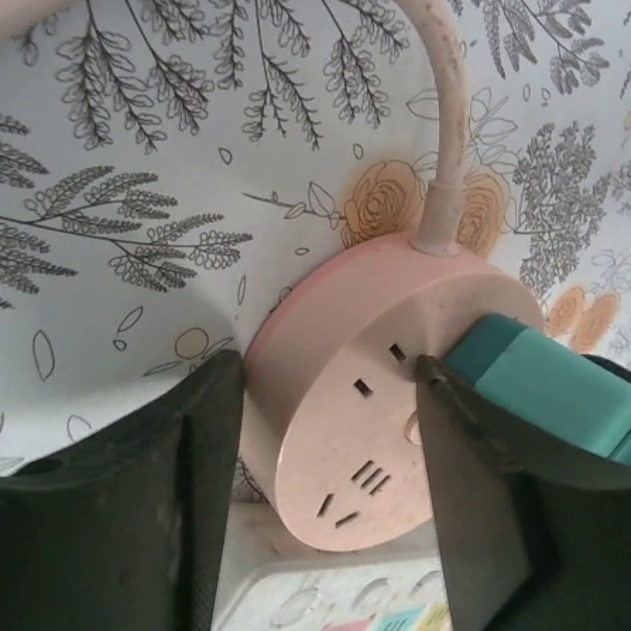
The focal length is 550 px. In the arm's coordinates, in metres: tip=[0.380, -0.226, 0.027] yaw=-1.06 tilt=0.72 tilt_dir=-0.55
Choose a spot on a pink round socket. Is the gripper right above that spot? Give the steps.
Pink round socket: pixel (342, 462)
Going straight down, the gripper lands at: (326, 362)
Gap right in the image: about -0.004 m
Gap up in the image: about -0.025 m
Image right, in the arm's axes = (cos(yaw), sin(yaw)) = (cos(-1.06), sin(-1.06)) = (0.489, -0.872)
Image up, in the arm's axes = (-sin(yaw), cos(yaw)) = (0.872, 0.489)
Move = gap right * image right + gap up * image up = -0.004 * (0.489, -0.872) + (-0.025) * (0.872, 0.489) = (-0.024, -0.009) m
Target = tip + move = (0.380, -0.226) + (-0.024, -0.009) = (0.356, -0.235) m
Distance to move = sqrt((-0.024)^2 + (-0.009)^2) = 0.026 m
Lined up (within 0.02 m)? 0.026 >= 0.02, so no
